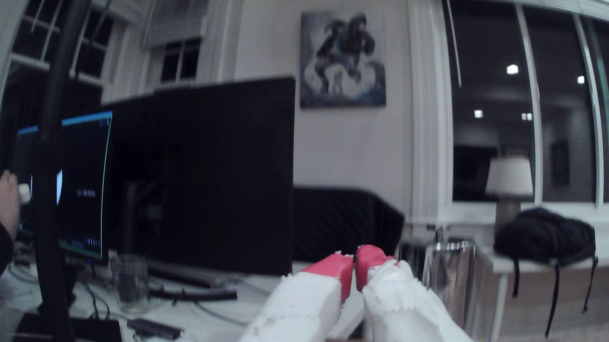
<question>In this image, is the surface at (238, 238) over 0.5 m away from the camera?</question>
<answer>yes</answer>
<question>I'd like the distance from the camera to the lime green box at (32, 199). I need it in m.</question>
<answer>can't see any lime green box</answer>
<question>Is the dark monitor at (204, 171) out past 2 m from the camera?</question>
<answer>no</answer>
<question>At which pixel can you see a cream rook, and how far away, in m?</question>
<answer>not in view</answer>
